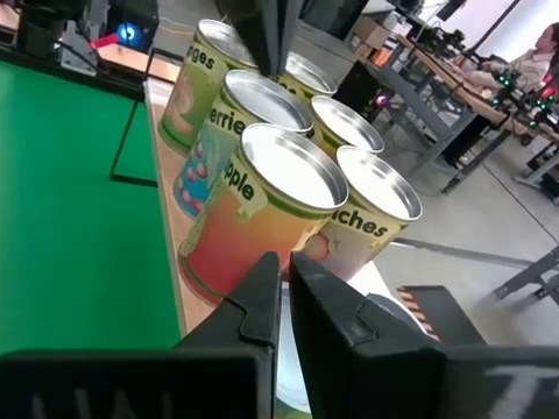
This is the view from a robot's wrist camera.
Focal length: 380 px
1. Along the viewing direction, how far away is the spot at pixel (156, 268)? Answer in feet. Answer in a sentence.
That's 1.4 ft.
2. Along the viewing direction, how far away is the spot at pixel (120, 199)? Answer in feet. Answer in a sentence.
That's 1.5 ft.
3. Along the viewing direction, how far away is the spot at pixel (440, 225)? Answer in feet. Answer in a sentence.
That's 10.1 ft.
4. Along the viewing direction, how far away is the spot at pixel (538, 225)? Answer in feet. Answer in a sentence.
That's 14.2 ft.
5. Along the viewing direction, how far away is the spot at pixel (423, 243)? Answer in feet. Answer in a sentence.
That's 8.8 ft.
